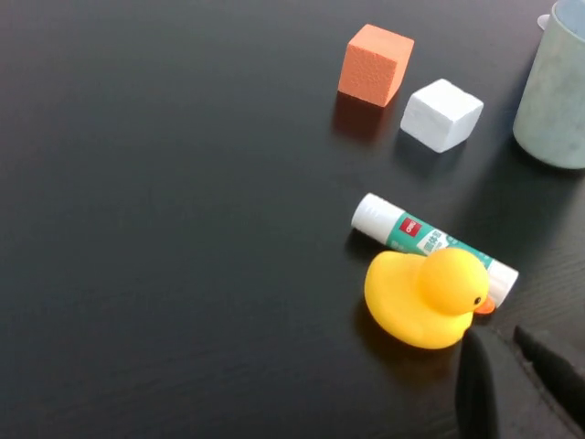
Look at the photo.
1. Quick one: depth of point (267, 335)? In inches, please. Tell me briefly.
The distance from the camera to point (267, 335) is 9.2 inches.
2. Estimate, in the real 3D scene, the distance from point (566, 101) to point (35, 354). In inches, please. Use a full sentence.
The direct distance between point (566, 101) and point (35, 354) works out to 11.8 inches.
3. How far does point (566, 101) lie from the point of view of this shot? In inches, please. Tell me briefly.
The depth at point (566, 101) is 12.6 inches.
4. Where along the depth axis is point (257, 182), counting from the camera? In inches, please. Tell me briefly.
Along the camera's viewing axis, point (257, 182) is 12.0 inches out.
5. How far away does point (121, 40) sit from the point where this was shot? In inches, please. Tell me briefly.
Point (121, 40) has a depth from the camera of 15.7 inches.
